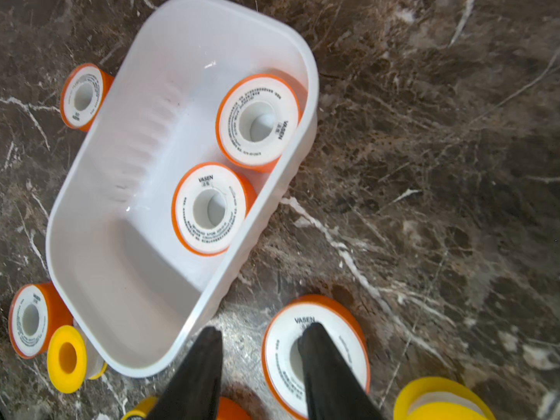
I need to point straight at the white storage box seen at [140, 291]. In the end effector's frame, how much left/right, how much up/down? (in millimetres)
It's 118 mm to the left and 106 mm down in the gripper's frame.
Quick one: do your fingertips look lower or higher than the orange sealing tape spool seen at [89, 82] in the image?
In the image, the fingertips appear lower than the orange sealing tape spool seen at [89, 82].
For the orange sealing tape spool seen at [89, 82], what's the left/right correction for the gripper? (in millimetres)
199 mm to the left.
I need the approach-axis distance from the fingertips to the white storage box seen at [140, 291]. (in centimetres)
Around 11.9 cm forward.
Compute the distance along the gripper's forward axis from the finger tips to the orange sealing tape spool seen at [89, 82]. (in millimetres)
Roughly 250 mm.
